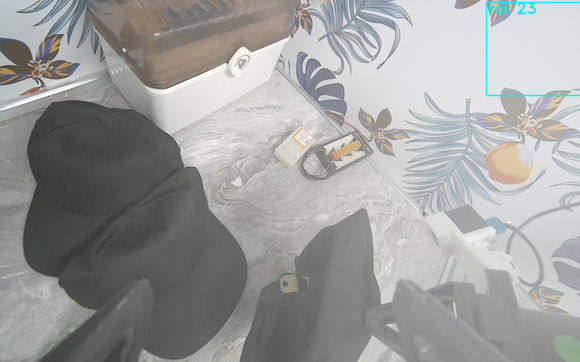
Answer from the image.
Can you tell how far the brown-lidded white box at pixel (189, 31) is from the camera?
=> ~333 mm.
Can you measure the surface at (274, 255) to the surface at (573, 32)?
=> ~538 mm.
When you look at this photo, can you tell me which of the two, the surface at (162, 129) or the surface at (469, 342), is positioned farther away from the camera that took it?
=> The surface at (162, 129).
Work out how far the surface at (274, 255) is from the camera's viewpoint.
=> ~461 mm.
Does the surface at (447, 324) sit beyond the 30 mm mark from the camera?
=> Yes.
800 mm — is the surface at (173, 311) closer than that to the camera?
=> Yes.
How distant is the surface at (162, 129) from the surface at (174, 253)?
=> ~214 mm.
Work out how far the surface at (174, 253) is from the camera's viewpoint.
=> ~340 mm.
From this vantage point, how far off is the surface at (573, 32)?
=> ~372 mm.
